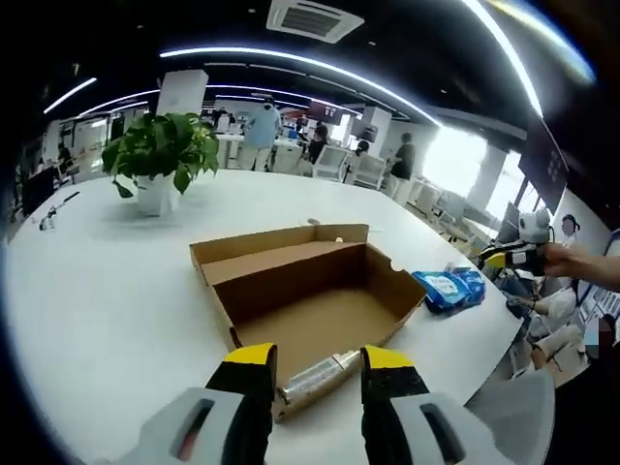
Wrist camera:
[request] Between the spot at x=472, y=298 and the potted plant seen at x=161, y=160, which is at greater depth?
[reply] spot at x=472, y=298
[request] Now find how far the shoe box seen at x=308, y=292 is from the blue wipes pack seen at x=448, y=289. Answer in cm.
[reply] 32.6
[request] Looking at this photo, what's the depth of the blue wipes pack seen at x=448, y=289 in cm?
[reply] 40.4
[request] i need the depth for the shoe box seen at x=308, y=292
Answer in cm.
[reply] 34.4
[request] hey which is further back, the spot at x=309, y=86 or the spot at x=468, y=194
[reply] spot at x=309, y=86
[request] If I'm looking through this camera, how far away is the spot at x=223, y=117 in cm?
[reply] 353.2
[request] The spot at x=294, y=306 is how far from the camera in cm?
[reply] 32.2
